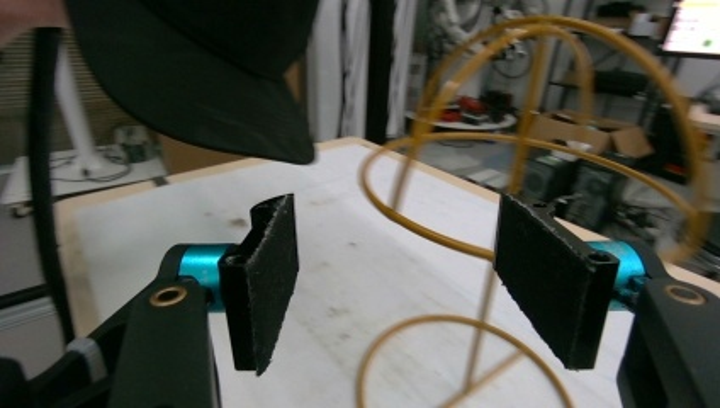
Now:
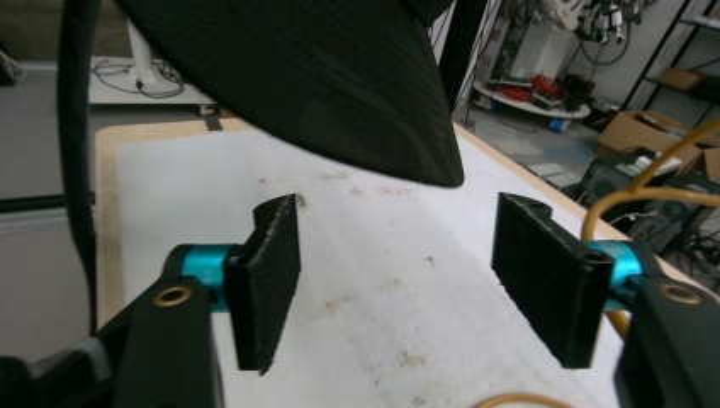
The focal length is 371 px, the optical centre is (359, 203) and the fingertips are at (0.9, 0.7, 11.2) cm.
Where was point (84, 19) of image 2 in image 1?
[44, 110]
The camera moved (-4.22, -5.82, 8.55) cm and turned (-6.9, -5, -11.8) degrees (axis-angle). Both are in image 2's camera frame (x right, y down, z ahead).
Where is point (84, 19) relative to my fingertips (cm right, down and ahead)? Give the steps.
Match in image 1: (44, 110)
Lens distortion: small
With the camera's turn undone = (44, 110) rotated by (6.9, 5, 11.8) degrees = (112, 10)
Shift in x = 112 - 84 = 28 px
Pixels from centre = 112 - 359 = -247 px
Depth = (focal length × move right - pixels from centre × move ahead) / shift = (371 × (-4.22) - (-247) × 8.55) / 28 = (-1565.62 - (-2111.85)) / 28 = 546.23 / 28 = 19.5 cm
Right of the camera ≈ -14.7 cm
Down from the camera ≈ -9.8 cm
Offset = (right, down, depth) - fingertips = (-14.7, -9.8, 19.5) - (0.9, 0.7, 11.2) = (-15.6, -10.5, 8.3) cm
Between the fingers? no
